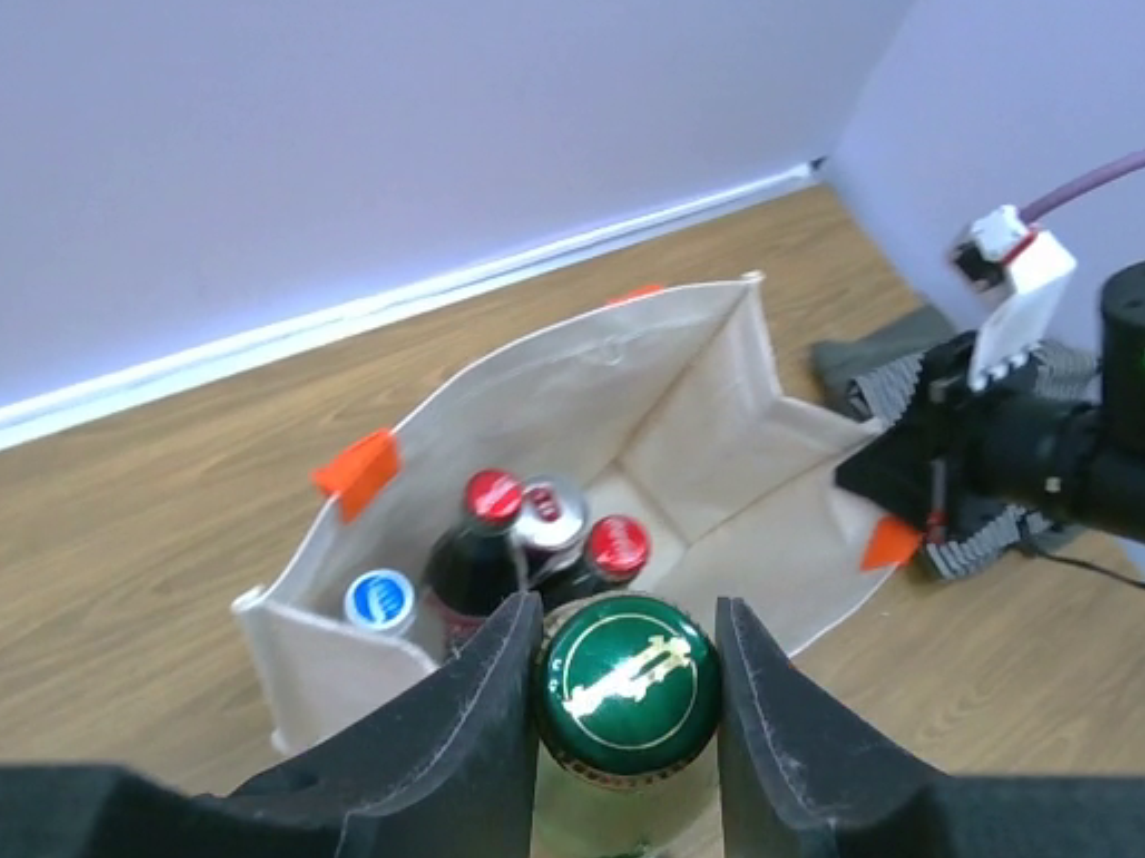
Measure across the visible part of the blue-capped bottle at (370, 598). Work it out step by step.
Physical span ≈ 3.0 cm
Endpoints: (346, 595), (412, 605)
Span in pixels = √((412 − 346)² + (605 − 595)²) = 67 px
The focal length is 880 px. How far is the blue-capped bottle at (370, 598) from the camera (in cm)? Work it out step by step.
Distance = focal length × physical span / span in pixels = 880 × 3.0 / 67 = 39.4 cm
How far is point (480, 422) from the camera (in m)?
0.47
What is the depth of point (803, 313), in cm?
86.5
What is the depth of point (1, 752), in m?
0.51
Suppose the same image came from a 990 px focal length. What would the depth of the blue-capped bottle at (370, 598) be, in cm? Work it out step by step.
Distance = focal length × physical span / span in pixels = 990 × 3.0 / 67 = 44.3 cm
